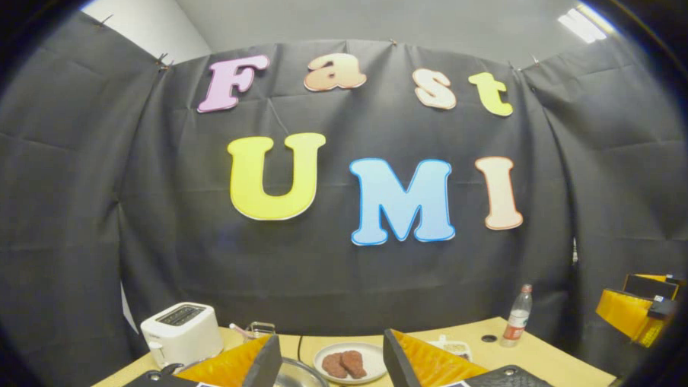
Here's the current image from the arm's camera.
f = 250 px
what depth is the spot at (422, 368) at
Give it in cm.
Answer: 8.2 cm.
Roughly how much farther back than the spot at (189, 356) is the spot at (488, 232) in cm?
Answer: 45.6 cm.
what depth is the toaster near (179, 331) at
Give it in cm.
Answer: 38.0 cm.
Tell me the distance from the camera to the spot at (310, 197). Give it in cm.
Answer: 81.1 cm.
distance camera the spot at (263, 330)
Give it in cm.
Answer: 59.7 cm.
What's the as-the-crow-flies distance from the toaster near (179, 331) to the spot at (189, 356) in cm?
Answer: 8.3 cm.
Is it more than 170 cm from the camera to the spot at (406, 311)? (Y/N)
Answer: N.
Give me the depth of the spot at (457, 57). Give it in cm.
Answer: 93.3 cm.
